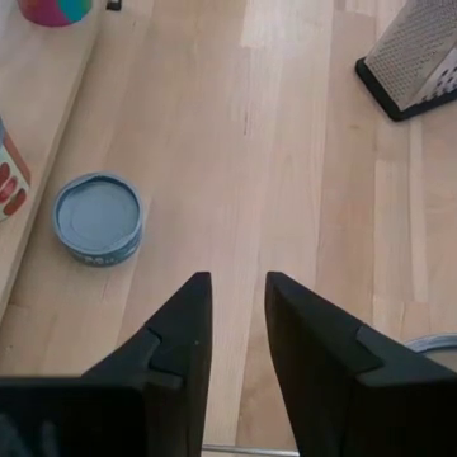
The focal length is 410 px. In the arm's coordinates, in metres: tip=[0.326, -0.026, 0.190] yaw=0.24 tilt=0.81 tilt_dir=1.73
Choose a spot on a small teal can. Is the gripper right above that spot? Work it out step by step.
Small teal can: pixel (97, 207)
Where the gripper would land: (191, 376)
Gap right in the picture ≈ -0.074 m
Gap up in the picture ≈ 0.114 m
Picture right, in the arm's axes = (cos(yaw), sin(yaw)) = (cos(0.24), sin(0.24)) = (0.971, 0.238)
Picture up, in the arm's axes = (-sin(yaw), cos(yaw)) = (-0.238, 0.971)
Move = gap right × picture right + gap up × picture up = -0.074 × (0.971, 0.238) + 0.114 × (-0.238, 0.971) = (-0.099, 0.093) m
New position = tip + move = (0.326, -0.026) + (-0.099, 0.093) = (0.227, 0.067) m
Distance to move = √((-0.099)² + 0.093²) = 0.136 m
Lined up (within 0.02 m)? 0.136 ≥ 0.02, so no
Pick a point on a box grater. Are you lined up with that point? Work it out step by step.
Box grater: pixel (450, 38)
Where the gripper would land: (191, 376)
Gap right in the picture ≈ 0.191 m
Gap up in the picture ≈ 0.241 m
Picture right, in the arm's axes = (cos(yaw), sin(yaw)) = (cos(0.24), sin(0.24)) = (0.971, 0.238)
Picture up, in the arm's axes = (-sin(yaw), cos(yaw)) = (-0.238, 0.971)
Move = gap right × picture right + gap up × picture up = 0.191 × (0.971, 0.238) + 0.241 × (-0.238, 0.971) = (0.128, 0.279) m
New position = tip + move = (0.326, -0.026) + (0.128, 0.279) = (0.454, 0.253) m
Distance to move = √(0.128² + 0.279²) = 0.307 m
Lined up (within 0.02 m)? 0.307 ≥ 0.02, so no
